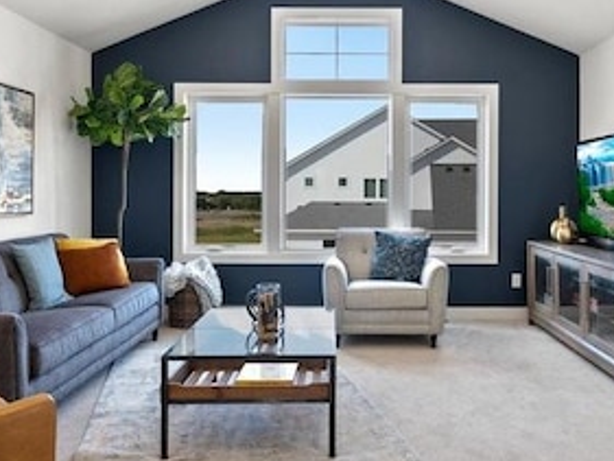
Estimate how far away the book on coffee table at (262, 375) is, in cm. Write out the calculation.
Endpoints: (238, 374), (296, 374)
True size ~ 25.0 cm
Apparent size = 296 - 238 = 58 px
Focal length ~ 700 px
Distance = focal length * true size / apparent size = 700 * 25.0 / 58 = 301.7 cm
